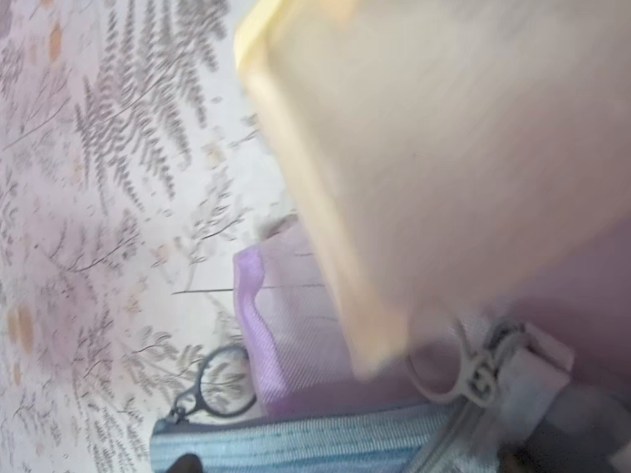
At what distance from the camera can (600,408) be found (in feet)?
0.259

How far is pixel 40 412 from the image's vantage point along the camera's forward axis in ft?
1.137

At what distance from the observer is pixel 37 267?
33.1 centimetres

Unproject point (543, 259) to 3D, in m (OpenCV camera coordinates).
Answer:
(0.053, 0.005, 0.091)

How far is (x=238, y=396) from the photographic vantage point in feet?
0.555

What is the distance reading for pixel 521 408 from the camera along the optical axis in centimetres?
8.7

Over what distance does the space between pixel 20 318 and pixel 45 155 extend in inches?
5.66

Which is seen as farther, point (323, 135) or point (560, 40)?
point (323, 135)

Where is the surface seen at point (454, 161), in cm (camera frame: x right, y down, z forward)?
(3.6, -1.8, 10.5)

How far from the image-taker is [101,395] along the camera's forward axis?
10.32 inches

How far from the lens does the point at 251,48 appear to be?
15.5cm

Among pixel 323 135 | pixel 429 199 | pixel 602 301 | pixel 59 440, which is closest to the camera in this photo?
pixel 602 301

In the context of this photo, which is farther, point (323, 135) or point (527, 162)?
point (323, 135)

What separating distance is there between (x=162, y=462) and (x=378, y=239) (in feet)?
0.389

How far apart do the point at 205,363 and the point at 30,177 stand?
9.43 inches

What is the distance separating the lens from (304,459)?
0.414ft

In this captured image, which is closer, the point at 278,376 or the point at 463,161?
the point at 463,161

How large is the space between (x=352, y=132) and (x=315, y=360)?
0.071 meters

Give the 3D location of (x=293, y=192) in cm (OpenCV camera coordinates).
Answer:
(-0.7, -1.4, 14.3)

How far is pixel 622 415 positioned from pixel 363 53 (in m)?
0.106

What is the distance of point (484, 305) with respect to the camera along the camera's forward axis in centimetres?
10.0

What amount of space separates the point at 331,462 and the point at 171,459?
2.79 inches

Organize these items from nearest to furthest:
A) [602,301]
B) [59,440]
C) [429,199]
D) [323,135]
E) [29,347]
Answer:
[602,301], [429,199], [323,135], [59,440], [29,347]
